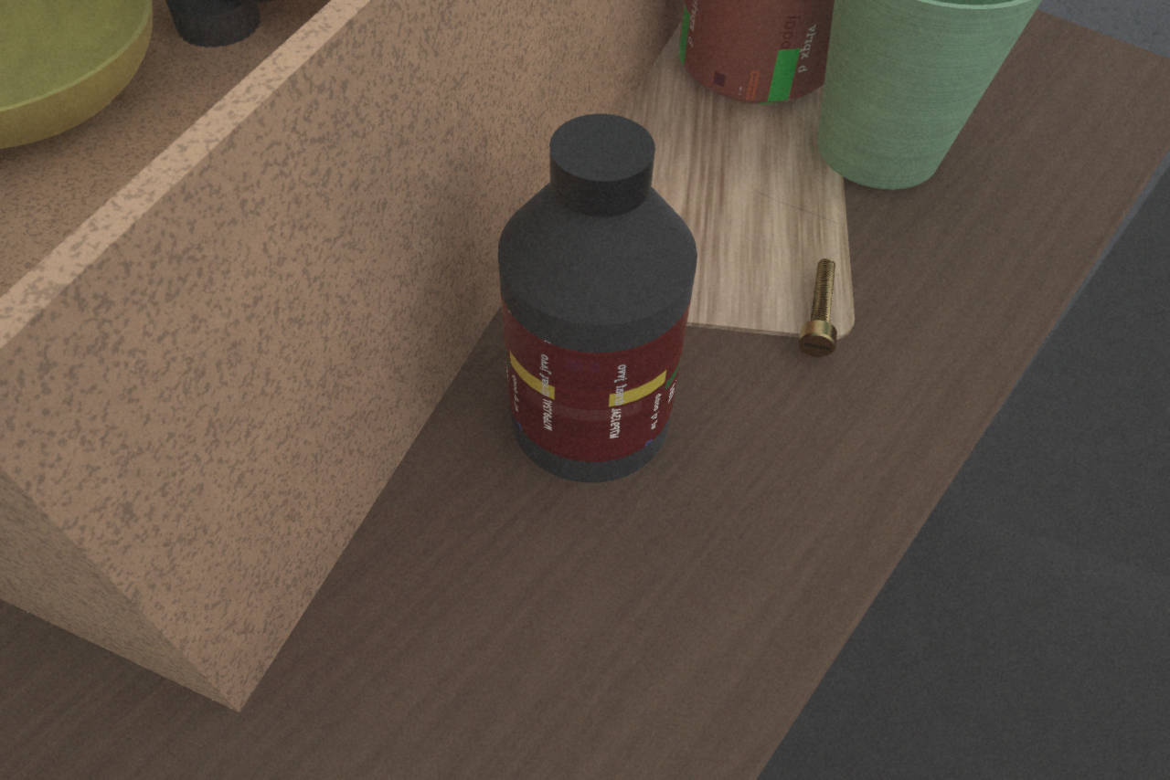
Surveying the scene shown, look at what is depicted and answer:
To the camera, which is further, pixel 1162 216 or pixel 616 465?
pixel 1162 216

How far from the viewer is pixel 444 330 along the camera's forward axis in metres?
0.34

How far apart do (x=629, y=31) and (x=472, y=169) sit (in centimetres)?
16.8

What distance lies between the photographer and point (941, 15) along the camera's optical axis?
352mm

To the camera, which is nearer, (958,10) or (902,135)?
(958,10)

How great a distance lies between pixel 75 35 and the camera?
48.7 cm

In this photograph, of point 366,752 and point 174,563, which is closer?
point 174,563

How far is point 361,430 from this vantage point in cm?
30.0

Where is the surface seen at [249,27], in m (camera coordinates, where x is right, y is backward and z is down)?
(-0.191, -0.503, -0.207)

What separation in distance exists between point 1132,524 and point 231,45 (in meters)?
1.29

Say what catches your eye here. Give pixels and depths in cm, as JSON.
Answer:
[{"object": "cap", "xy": [213, 21], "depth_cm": 48.6}]

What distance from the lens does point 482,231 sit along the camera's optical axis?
0.34 metres

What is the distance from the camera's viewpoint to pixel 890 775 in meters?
1.05

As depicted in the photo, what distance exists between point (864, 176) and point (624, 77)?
0.13 meters

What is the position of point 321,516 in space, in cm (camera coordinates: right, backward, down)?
(-8.7, -29.2, 4.2)

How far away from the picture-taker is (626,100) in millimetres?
471

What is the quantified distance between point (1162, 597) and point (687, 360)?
3.723 ft

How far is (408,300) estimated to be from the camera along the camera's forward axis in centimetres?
30.1
